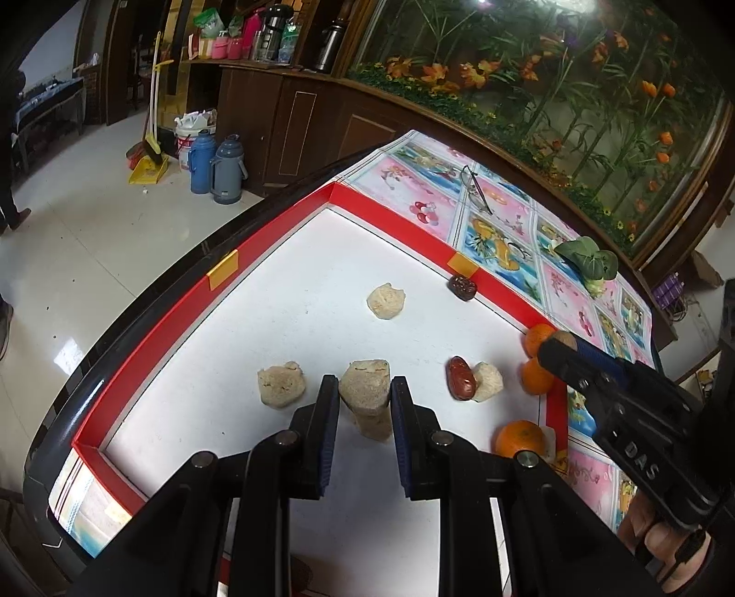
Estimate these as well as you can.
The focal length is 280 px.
[INFO] spatial distance point column 233, row 346 to the beige crumbly chunk at pixel column 365, row 385 (millimetres): 73
[INFO] the white tray at pixel column 284, row 284 ↔ the dustpan at pixel column 146, row 165 distance (millimetres): 1828
[INFO] deeper object, the beige crumbly chunk at pixel column 365, row 385 vs the white tray at pixel column 284, row 284: white tray
[INFO] point column 381, row 470 distance from lens (millimetres): 126
[INFO] the dustpan at pixel column 146, row 165 depth estimate (millimetres): 1164
